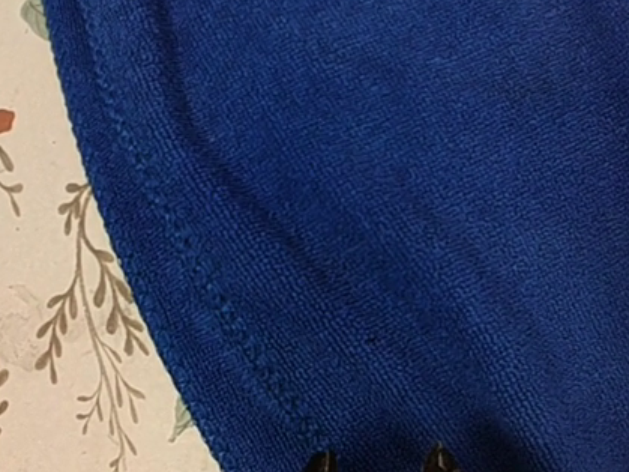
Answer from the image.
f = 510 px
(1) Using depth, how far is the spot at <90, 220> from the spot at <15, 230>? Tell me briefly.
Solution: roughly 2.5 centimeters
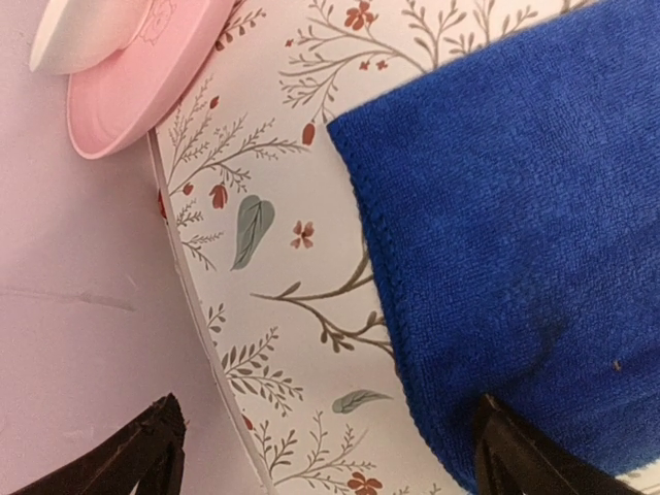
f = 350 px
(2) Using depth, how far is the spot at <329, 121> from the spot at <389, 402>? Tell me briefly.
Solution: roughly 10.2 centimeters
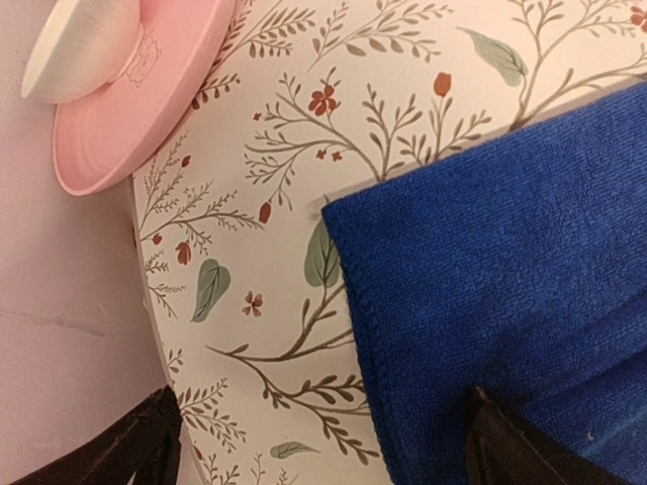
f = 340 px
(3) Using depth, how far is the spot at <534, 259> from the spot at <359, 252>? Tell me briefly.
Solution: roughly 5.7 centimeters
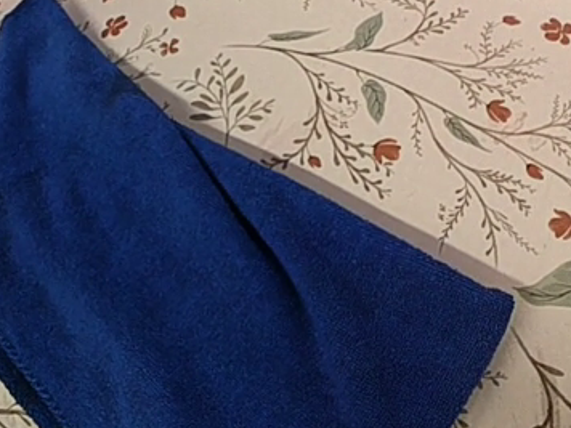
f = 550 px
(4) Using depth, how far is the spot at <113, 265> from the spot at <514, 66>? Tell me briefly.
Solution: roughly 19.6 centimeters
